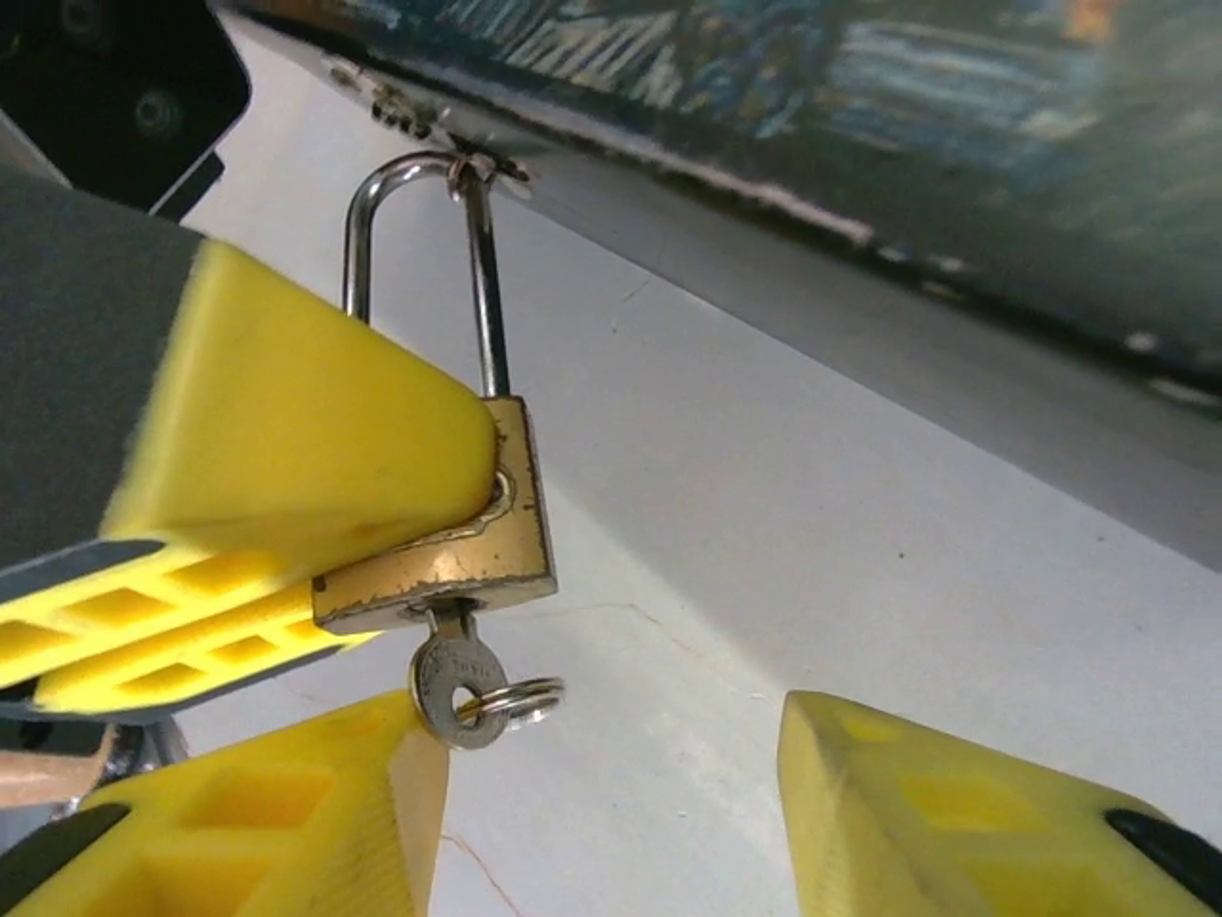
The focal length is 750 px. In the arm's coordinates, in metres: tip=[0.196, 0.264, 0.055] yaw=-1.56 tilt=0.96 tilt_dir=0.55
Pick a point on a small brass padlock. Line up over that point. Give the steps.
Small brass padlock: pixel (482, 564)
Spot straight below the gripper: (777, 720)
Error right in the picture ≈ -0.005 m
Error up in the picture ≈ 0.018 m
Picture right, in the arm's axes = (cos(yaw), sin(yaw)) = (cos(-1.56), sin(-1.56)) = (0.011, -1.000)
Picture up, in the arm's axes = (-sin(yaw), cos(yaw)) = (1.000, 0.011)
Move = error right · picture right + error up · picture up = -0.005 · (0.011, -1.000) + 0.018 · (1.000, 0.011) = (0.018, 0.005) m
Target = tip + move = (0.196, 0.264) + (0.018, 0.005) = (0.214, 0.269) m
Length of the move = √(0.018² + 0.005²) = 0.019 m
Lined up before moving (within 0.02 m)? 0.019 < 0.02, so yes
